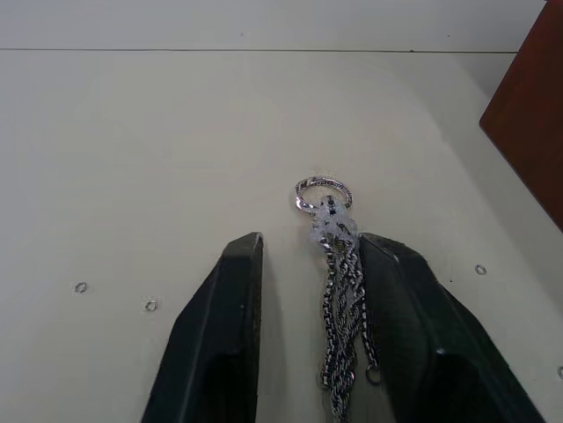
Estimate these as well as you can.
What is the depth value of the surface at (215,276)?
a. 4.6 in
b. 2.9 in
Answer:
b
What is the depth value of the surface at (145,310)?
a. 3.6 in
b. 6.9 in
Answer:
a
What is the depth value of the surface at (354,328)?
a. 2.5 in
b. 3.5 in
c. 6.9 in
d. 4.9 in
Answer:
b
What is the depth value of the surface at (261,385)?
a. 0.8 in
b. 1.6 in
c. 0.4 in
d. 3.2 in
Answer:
d
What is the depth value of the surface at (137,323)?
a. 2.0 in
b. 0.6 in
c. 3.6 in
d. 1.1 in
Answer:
c
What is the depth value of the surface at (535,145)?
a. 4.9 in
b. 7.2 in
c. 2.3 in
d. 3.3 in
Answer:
a
